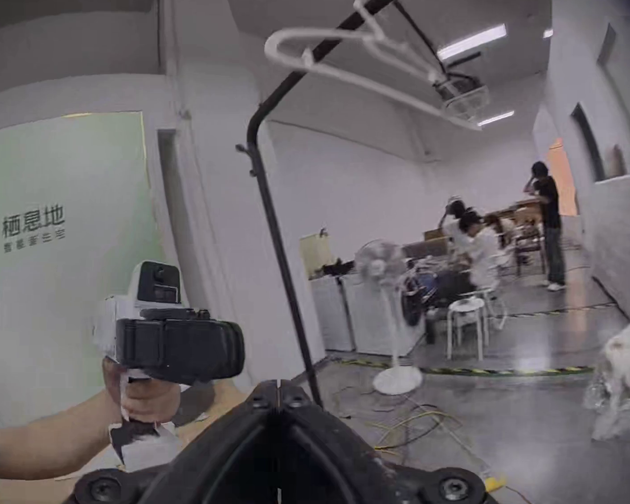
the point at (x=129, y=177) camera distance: 0.91 meters.
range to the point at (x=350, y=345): 2.58 meters.
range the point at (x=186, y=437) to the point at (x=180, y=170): 1.72 meters.
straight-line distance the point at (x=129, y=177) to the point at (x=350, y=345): 2.46 meters.
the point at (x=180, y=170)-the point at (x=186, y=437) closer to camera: The point at (x=186, y=437).
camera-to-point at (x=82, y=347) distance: 0.64 meters.
